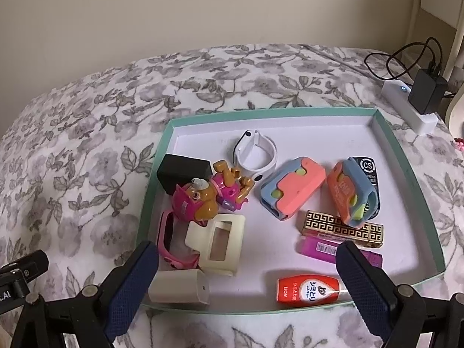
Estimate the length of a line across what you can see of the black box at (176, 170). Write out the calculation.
Real span ≈ 5.1 cm
Edge pixels: (157, 179), (203, 159)
Span in the image = sqrt((203 - 157)^2 + (179 - 159)^2) = 50 px
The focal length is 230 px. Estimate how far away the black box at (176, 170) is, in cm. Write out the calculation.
Distance = focal length * real span / span in the image = 230 * 5.1 / 50 = 23.5 cm
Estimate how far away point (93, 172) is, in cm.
28.8
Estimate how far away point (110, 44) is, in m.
0.482
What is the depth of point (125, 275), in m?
0.077
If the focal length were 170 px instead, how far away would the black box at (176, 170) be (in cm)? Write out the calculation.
Distance = focal length * real span / span in the image = 170 * 5.1 / 50 = 17.3 cm
